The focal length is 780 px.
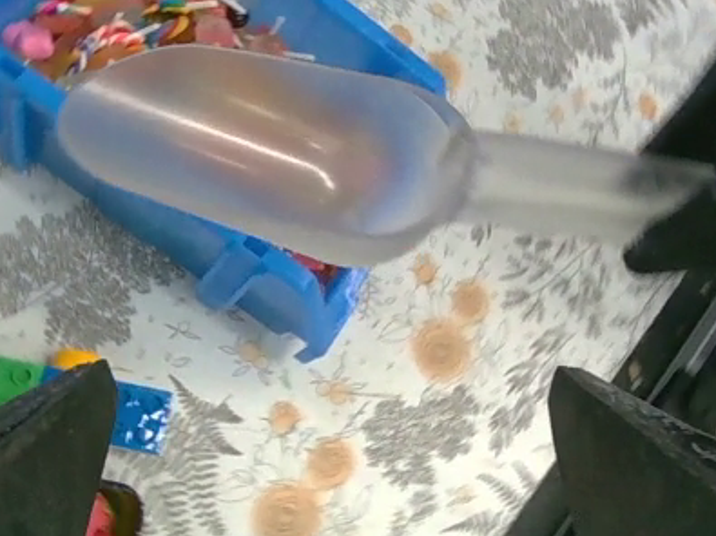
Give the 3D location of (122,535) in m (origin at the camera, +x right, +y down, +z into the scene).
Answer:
(-0.121, 0.138, 0.393)

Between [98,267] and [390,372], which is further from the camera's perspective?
[390,372]

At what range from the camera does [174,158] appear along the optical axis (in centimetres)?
22.2

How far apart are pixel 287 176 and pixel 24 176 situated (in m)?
0.28

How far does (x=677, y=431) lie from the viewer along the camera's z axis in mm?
107

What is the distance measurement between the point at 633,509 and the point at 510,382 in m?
0.42

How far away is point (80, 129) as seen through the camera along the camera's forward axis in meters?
0.23

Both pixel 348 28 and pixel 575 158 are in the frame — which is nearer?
pixel 575 158

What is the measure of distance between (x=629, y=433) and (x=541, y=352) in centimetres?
44.2

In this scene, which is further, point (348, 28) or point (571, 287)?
point (571, 287)

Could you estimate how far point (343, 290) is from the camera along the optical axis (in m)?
0.44

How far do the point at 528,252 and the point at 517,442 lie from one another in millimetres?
135

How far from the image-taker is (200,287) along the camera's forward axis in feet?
1.40

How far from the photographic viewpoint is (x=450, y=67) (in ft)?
1.90

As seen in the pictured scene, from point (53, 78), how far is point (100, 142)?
186mm

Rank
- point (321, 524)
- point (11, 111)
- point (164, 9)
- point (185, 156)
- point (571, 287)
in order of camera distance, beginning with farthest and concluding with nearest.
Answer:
1. point (571, 287)
2. point (321, 524)
3. point (164, 9)
4. point (11, 111)
5. point (185, 156)

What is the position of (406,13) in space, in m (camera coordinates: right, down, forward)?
(0.036, -0.187, 0.578)

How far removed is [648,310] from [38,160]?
0.43m

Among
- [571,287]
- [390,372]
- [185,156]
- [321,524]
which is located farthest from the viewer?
[571,287]

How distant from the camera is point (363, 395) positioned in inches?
19.08

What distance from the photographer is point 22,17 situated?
1.254 ft

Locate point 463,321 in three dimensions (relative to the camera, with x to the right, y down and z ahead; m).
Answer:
(0.070, 0.036, 0.525)

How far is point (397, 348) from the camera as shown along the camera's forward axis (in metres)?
0.50
